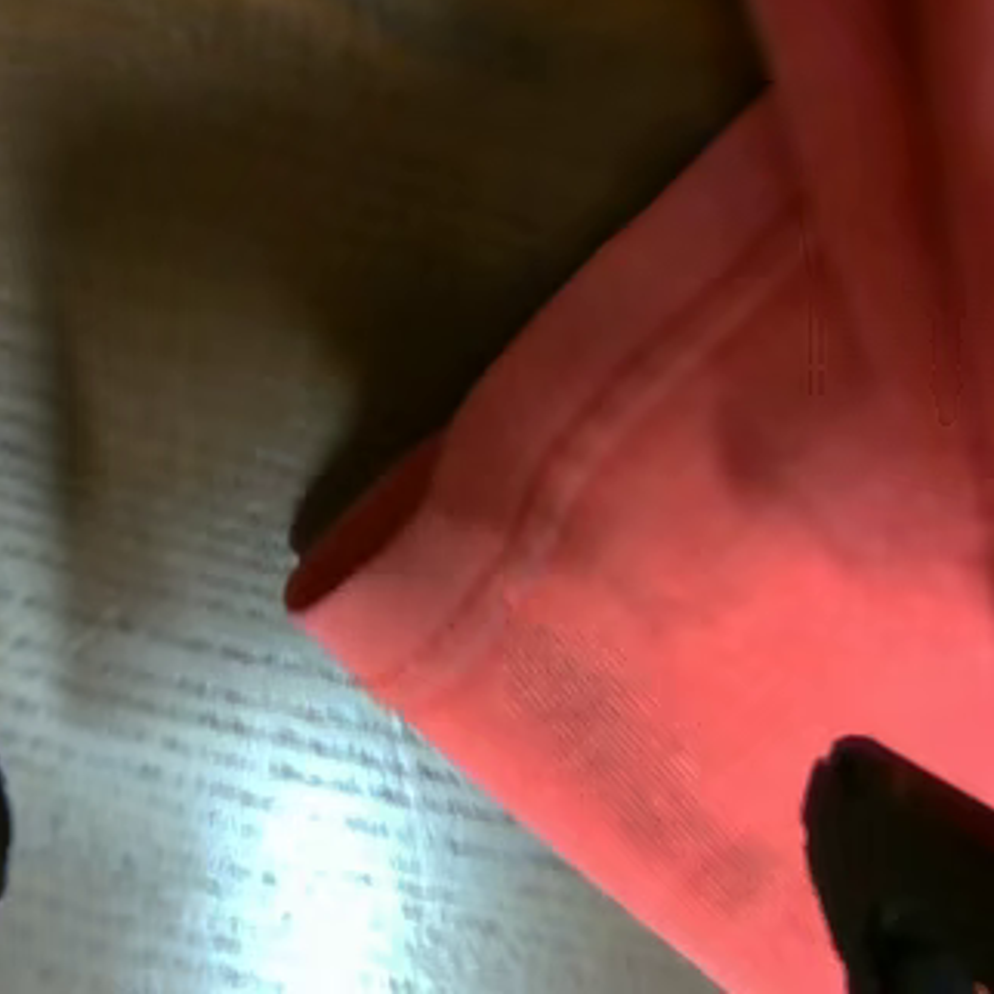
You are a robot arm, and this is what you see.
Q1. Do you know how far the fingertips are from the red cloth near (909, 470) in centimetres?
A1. 7.5

